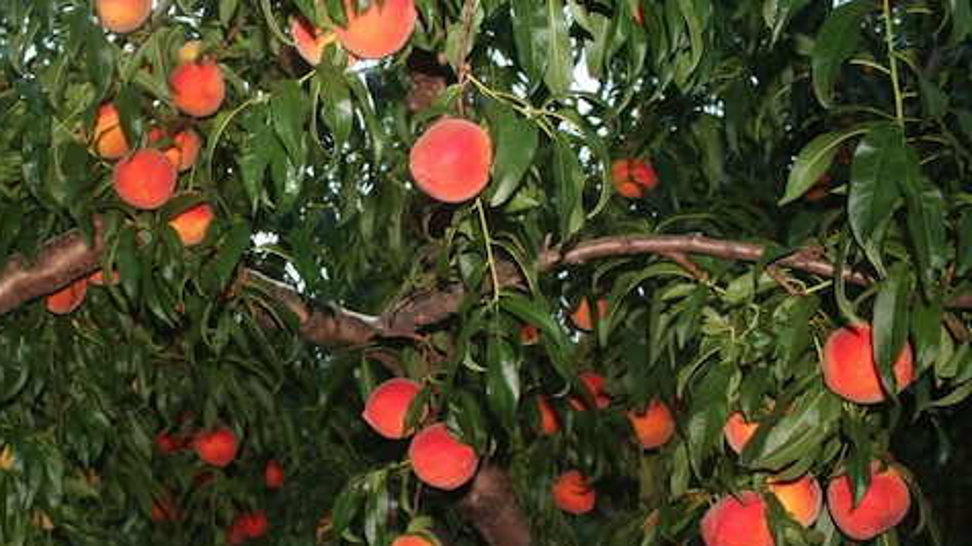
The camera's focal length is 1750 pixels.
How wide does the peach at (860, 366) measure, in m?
The peach at (860, 366) is approximately 0.07 m in width.
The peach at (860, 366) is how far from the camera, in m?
The z-distance from the camera to the peach at (860, 366) is 1.39 m.
